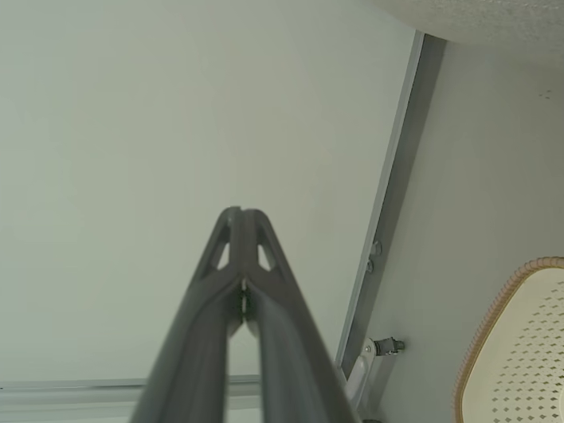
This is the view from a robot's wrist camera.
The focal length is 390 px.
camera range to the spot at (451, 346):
30.5 inches.
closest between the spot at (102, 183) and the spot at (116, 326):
The spot at (102, 183).
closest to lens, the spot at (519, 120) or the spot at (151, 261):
The spot at (519, 120).
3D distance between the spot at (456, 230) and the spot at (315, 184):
10.7 inches.
